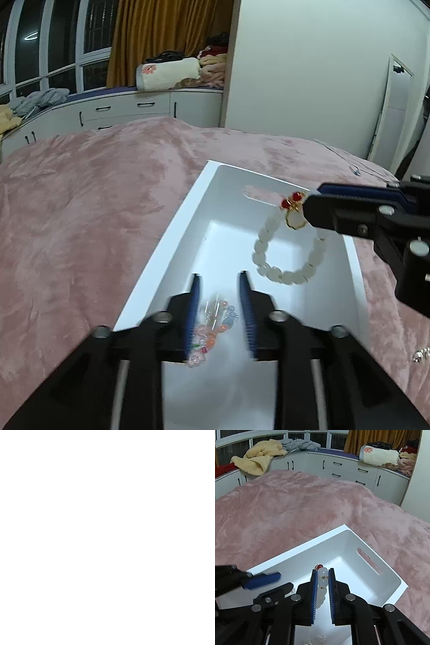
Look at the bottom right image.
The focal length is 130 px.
- I need the actual distance from point (369, 482) to point (268, 503), not the on-screen one.
A) 49in
B) 220in
C) 104in
- A
- How much farther away does point (273, 439) sit than point (268, 503)?
A) 41in
B) 85in
- A
- For this image, is the camera closer to point (364, 478) or not, when compared with point (372, 572)?
A) No
B) Yes
- A
- depth of point (245, 549)
A) 13in
B) 6in
C) 26in
- A
- Which has the larger distance to the camera, point (250, 575) or point (369, 482)?
A) point (369, 482)
B) point (250, 575)
- A
- Quick check: how far is point (273, 439) from point (250, 575)?
A) 93in
B) 183in
C) 130in
- A
- How far apart are point (245, 549) and point (372, 572) in real space, point to point?
A) 3in
B) 27in
C) 7in
D) 13in
- D
